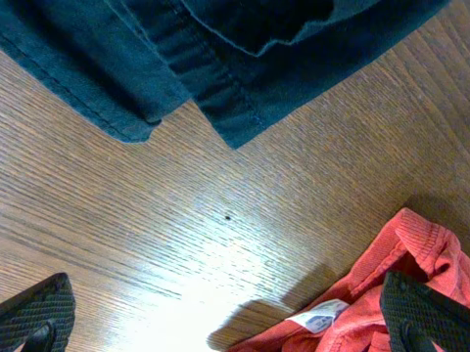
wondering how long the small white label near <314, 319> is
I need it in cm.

I'd put the small white label near <314, 319> at 3.3cm.

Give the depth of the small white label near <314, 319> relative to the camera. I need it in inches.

I'd say 8.0in.

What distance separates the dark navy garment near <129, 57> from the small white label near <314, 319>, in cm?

About 18.9cm apart.

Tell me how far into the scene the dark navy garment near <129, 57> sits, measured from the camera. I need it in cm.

I'd say 9.0cm.

